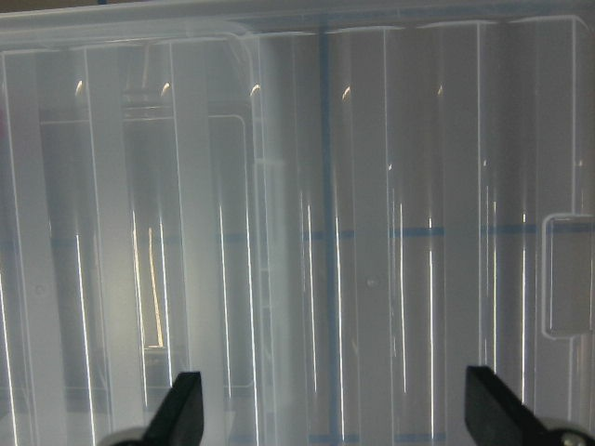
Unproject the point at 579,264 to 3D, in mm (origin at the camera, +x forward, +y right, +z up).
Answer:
(477, 310, -46)

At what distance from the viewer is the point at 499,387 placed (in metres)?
0.13

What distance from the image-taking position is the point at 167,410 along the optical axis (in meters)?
0.12

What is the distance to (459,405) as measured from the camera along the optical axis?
19.42 inches

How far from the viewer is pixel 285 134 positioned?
18.60 inches

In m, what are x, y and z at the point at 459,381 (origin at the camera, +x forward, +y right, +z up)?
(0.491, 0.182, -0.180)

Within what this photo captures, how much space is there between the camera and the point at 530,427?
0.359 feet

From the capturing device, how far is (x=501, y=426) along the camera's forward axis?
0.12 meters

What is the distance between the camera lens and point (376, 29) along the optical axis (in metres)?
0.46

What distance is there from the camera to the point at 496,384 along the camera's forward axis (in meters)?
0.13

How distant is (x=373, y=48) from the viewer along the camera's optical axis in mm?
464

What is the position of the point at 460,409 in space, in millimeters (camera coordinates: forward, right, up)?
(494, 184, -213)
